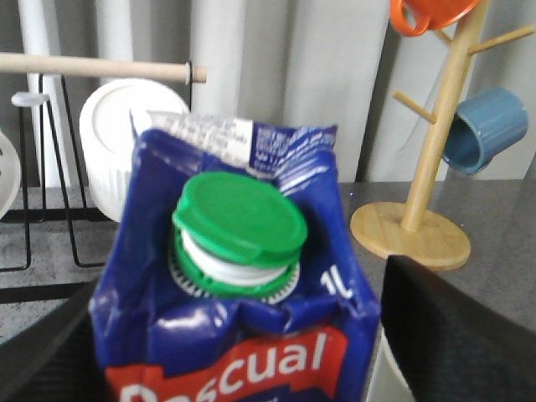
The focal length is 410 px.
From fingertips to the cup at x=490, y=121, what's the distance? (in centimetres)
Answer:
38.5 centimetres.
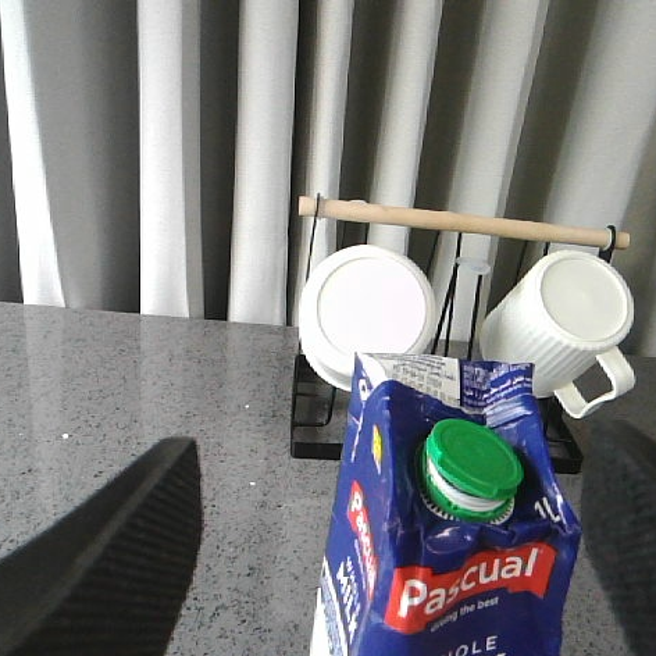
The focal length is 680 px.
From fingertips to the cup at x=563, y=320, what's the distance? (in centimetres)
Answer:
35.0 centimetres.
